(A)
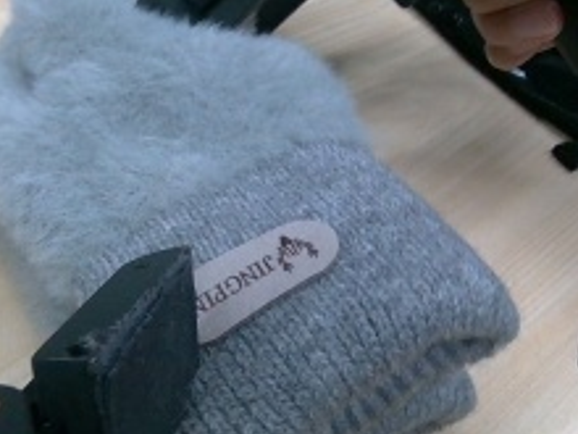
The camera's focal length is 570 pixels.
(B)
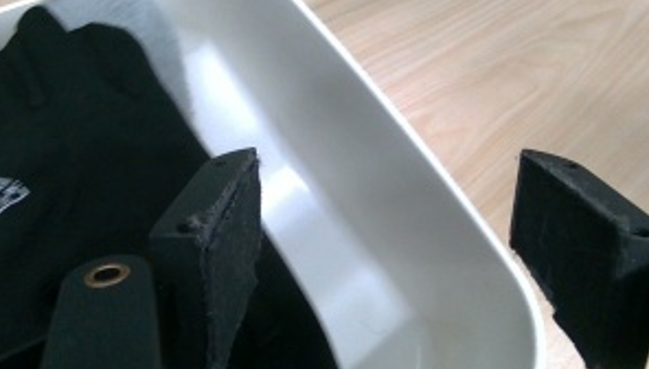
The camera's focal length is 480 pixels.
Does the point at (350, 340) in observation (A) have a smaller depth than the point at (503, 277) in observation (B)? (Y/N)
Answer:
Y
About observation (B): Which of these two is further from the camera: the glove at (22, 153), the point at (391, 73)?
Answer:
the point at (391, 73)
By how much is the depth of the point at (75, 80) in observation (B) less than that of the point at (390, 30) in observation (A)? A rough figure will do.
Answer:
0.11 m
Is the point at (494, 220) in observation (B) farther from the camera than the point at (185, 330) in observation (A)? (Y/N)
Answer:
Y
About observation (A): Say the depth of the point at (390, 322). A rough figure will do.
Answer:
0.11 m
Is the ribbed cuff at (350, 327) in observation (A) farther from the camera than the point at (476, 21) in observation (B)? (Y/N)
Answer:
N
